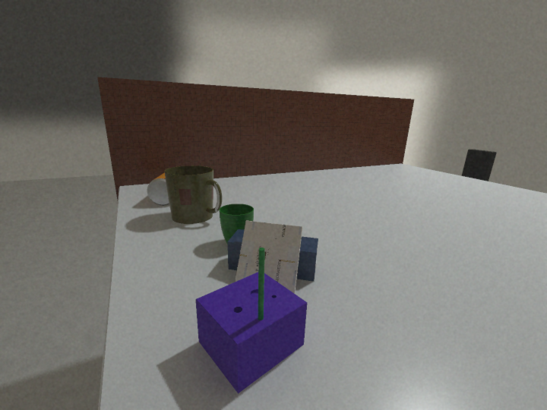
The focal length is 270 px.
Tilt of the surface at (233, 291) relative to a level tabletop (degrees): 0°
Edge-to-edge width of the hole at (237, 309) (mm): 8 mm
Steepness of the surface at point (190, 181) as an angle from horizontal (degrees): 88°
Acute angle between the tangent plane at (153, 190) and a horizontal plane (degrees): 90°
